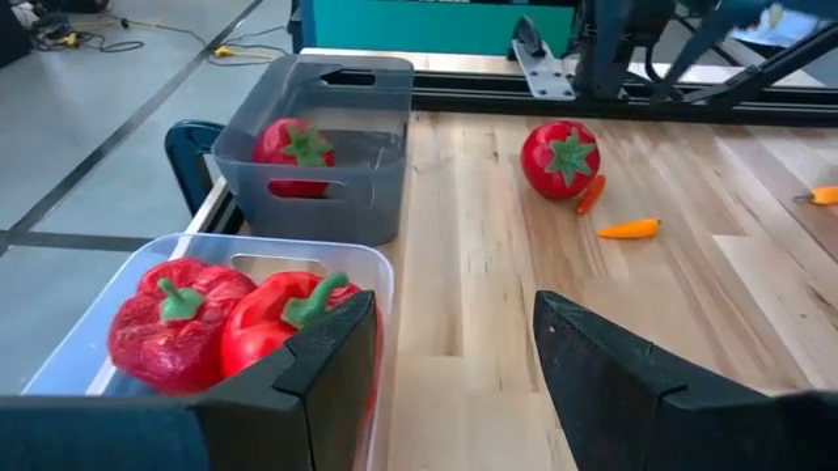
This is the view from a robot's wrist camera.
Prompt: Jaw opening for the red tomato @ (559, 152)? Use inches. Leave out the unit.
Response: 2.5

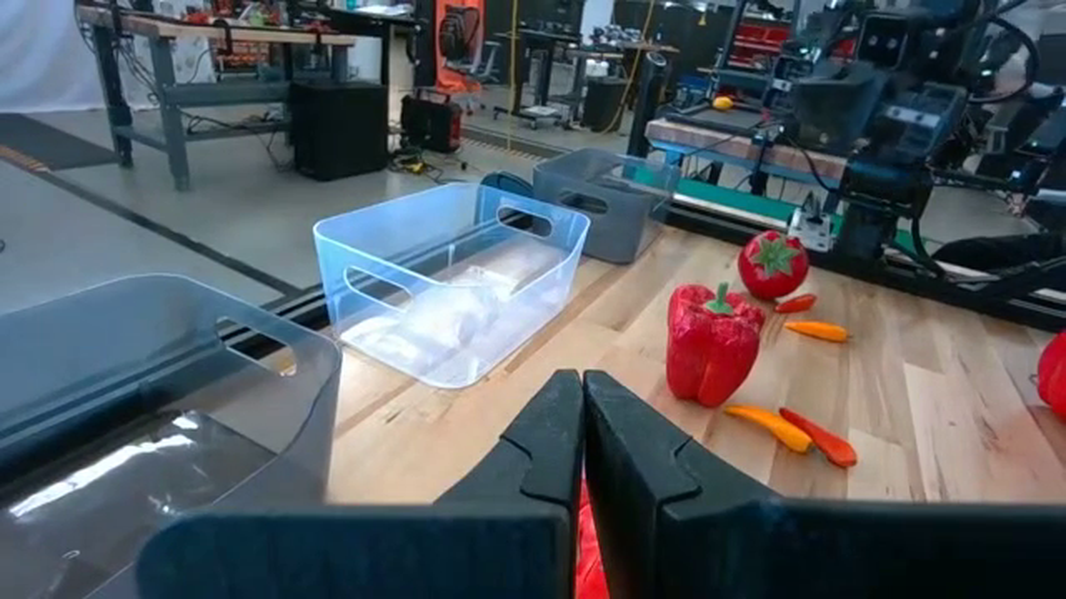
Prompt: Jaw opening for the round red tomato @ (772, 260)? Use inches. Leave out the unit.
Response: 2.4

